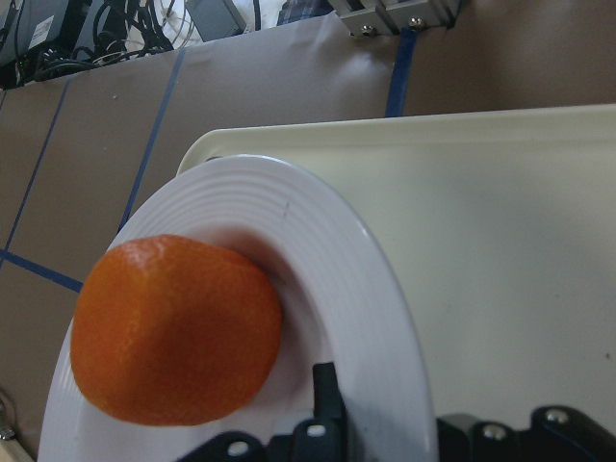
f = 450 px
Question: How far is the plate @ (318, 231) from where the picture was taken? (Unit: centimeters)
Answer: Approximately 13.8cm

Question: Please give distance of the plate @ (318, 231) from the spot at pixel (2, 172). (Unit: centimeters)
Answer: Approximately 65.5cm

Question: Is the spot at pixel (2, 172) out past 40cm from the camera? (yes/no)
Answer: Yes

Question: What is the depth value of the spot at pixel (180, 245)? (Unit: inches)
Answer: Approximately 6.6in

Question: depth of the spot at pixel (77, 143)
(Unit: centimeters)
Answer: Approximately 49.9cm

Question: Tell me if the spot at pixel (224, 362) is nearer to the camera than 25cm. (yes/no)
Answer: Yes

